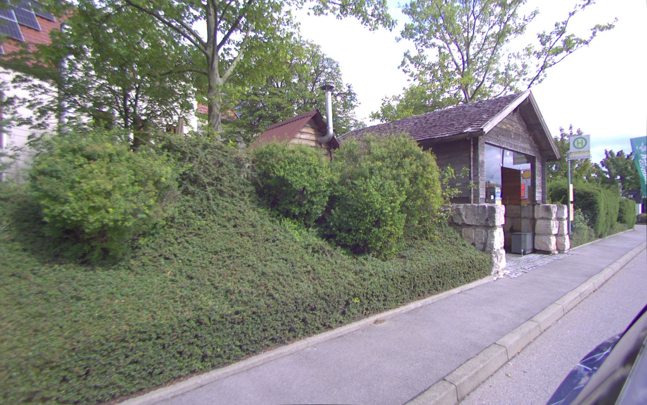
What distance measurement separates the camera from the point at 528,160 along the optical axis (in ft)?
32.1

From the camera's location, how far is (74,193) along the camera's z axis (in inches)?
91.4

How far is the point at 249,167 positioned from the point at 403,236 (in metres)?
2.45

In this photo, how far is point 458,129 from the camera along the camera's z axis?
6576 millimetres

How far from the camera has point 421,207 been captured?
511 centimetres

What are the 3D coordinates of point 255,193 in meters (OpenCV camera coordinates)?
(-0.81, -0.07, 4.30)

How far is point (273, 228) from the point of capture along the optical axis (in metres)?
3.84

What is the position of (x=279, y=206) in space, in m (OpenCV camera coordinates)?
(-0.52, 0.10, 4.35)

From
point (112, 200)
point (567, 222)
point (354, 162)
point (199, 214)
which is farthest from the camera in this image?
point (567, 222)

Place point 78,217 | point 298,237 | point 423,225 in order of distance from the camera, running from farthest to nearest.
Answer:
point 423,225, point 298,237, point 78,217

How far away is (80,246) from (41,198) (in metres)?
0.48

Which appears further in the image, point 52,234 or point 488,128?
point 488,128

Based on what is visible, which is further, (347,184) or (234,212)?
(347,184)

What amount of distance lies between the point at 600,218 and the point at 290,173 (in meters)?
12.4

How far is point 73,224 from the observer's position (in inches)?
95.5

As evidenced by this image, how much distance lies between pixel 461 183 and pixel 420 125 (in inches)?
88.6

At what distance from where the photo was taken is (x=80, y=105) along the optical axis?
34.2ft

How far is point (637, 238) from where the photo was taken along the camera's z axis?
12485mm

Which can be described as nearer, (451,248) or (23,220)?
(23,220)

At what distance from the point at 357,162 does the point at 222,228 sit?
77.3 inches

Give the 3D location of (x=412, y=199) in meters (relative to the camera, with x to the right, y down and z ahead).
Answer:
(1.32, 0.02, 4.74)

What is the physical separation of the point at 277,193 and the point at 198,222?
120 centimetres

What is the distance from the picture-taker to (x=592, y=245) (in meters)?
10.5
